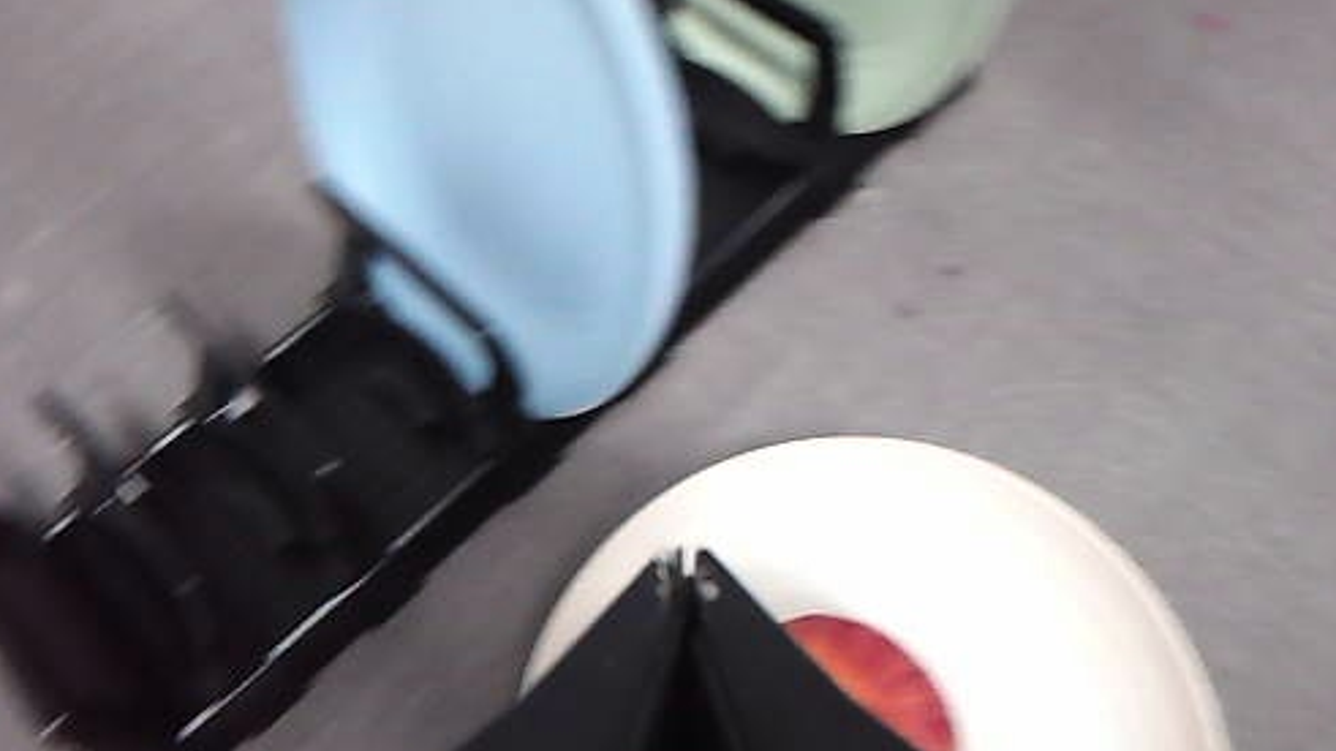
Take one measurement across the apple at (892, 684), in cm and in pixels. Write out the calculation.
Actual span ≈ 5.1 cm
Endpoints: (810, 615), (959, 742)
Span in pixels = √((959 − 810)² + (742 − 615)²) = 196 px
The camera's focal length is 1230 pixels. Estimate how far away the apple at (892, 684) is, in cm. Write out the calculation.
Depth = focal length × actual span / span in pixels = 1230 × 5.1 / 196 = 32.0 cm
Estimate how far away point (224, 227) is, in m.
0.55
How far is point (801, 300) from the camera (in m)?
0.48
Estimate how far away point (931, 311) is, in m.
0.46
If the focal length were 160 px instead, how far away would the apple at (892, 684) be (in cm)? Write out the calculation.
Depth = focal length × actual span / span in pixels = 160 × 5.1 / 196 = 4.2 cm
